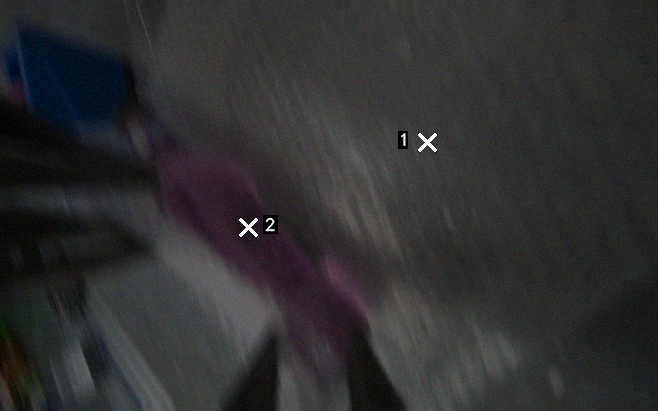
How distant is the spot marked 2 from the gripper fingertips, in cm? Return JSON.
{"result_cm": 6.7}
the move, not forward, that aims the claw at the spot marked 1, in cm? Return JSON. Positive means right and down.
{"right_cm": 5.2, "down_cm": -6.4}
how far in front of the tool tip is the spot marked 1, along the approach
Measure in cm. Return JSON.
{"result_cm": 5.0}
